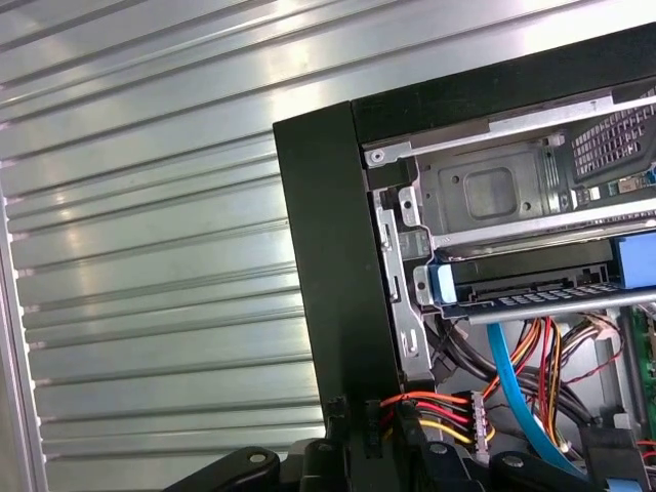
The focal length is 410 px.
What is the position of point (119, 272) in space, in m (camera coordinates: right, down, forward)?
(-0.203, 0.021, 0.393)

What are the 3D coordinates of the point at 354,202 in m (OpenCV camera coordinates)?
(0.011, -0.020, 0.168)

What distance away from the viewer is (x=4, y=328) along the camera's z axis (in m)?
0.419

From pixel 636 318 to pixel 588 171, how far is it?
4.37 inches

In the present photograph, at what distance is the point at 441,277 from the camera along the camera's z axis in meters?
0.170

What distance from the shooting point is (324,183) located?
0.170 meters

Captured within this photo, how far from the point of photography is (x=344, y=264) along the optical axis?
17.0cm

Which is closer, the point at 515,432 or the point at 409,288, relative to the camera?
the point at 409,288

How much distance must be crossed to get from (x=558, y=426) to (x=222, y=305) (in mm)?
288

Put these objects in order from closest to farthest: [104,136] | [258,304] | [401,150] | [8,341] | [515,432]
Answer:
[401,150], [515,432], [258,304], [104,136], [8,341]

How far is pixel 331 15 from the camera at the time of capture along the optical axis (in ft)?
1.110

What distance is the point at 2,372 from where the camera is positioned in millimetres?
419

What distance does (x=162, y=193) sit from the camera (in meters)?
0.379

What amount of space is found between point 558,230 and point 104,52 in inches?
16.40

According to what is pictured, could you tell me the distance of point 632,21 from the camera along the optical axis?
0.961 feet

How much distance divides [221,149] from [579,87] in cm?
28.9

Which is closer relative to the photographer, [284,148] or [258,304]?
[284,148]

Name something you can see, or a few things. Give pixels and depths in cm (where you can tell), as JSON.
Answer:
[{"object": "disk", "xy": [533, 282], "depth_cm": 17.2}, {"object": "red-and-yellow power cable", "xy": [436, 411]}]
